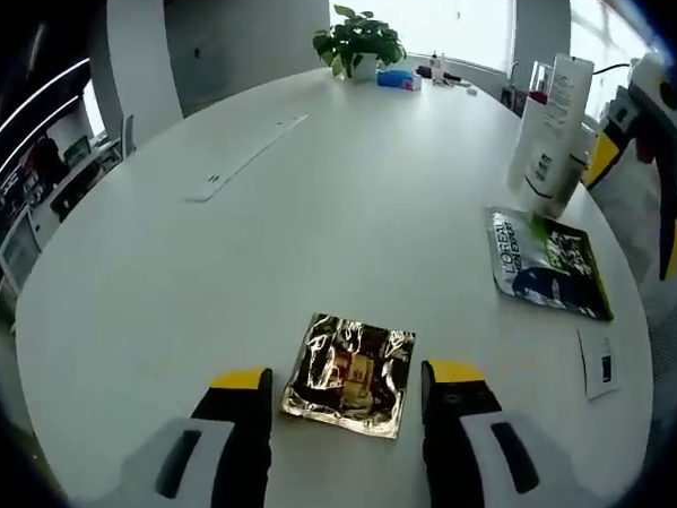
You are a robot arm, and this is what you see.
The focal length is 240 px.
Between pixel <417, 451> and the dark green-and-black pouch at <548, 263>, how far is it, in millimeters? 186 mm.
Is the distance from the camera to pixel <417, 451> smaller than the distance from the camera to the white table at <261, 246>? Yes.
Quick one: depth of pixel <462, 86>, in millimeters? 903 mm.
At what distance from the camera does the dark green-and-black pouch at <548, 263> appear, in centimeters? 15.1 cm.
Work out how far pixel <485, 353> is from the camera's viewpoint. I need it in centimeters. 11.7 cm.
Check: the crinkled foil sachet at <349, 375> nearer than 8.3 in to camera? Yes.
